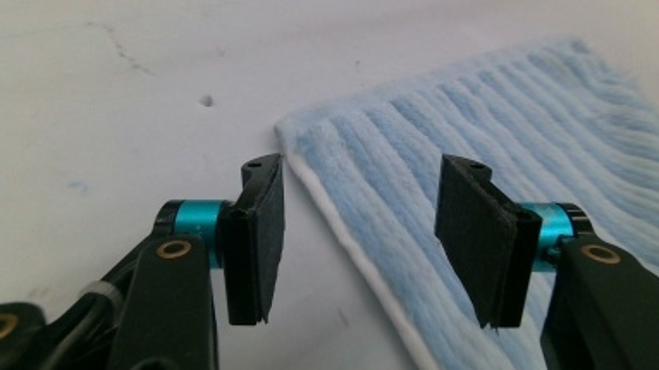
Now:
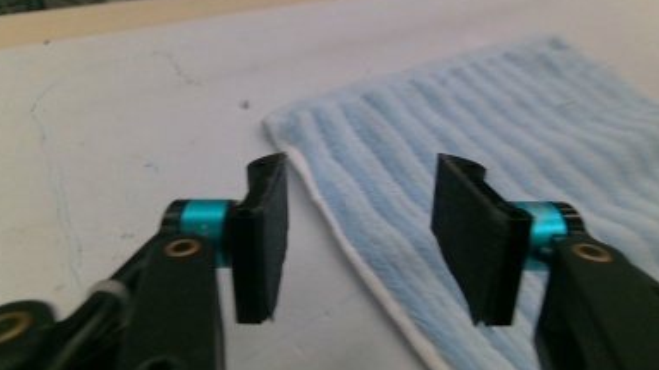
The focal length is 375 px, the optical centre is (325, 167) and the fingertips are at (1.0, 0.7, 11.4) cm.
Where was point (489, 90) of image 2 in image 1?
[521, 98]
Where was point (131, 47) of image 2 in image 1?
[57, 14]
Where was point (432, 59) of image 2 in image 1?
[449, 58]
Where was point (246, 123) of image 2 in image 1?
[212, 125]
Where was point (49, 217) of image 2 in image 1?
out of view
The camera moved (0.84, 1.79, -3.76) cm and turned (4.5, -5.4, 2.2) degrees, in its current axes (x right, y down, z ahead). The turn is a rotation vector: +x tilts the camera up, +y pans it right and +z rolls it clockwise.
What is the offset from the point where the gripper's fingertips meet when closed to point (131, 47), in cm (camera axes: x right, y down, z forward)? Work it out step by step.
In image 1: (57, 14)
Lens distortion: small
Without the rotation = (57, 14) rotated by (-4.5, 5.4, -2.2) degrees = (109, 64)
Disparity in x = 109 - 131 = -22 px
Pixels from centre = 109 - 325 = -216 px
Depth = (focal length * move right - pixels from centre * move ahead) / disparity = (375 * 0.84 - (-216) * (-3.76)) / (-22) = (315 - 812.16) / (-22) = -497.16 / (-22) = 22.6 cm
Right of the camera = (x - centre x) * depth / focal length = (131 - 325) * 22.6 / 375 = -11.7 cm
Down from the camera = (y - centre y) * depth / focal length = (47 - 167) * 22.6 / 375 = -7.2 cm
From the fingertips = (right, down, depth) - fingertips = (-11.7, -7.2, 22.6) - (1.0, 0.7, 11.4) = (-12.7, -7.9, 11.2) cm
Between the fingers? no
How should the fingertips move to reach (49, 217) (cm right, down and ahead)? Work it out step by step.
In image 1: out of view, so can't triangulate
Estimated depth ≈ 14.4 cm
Right of the camera = (x - centre x) * depth / focal length = (49 - 325) * 14.4 / 375 = -10.6 cm
Down from the camera = (y - centre y) * depth / focal length = (217 - 167) * 14.4 / 375 = 1.9 cm
From the fingertips = (right, down, depth) - fingertips = (-10.6, 1.9, 14.4) - (1.0, 0.7, 11.4) = (-11.6, 1.2, 3.0) cm
Between the fingers? no
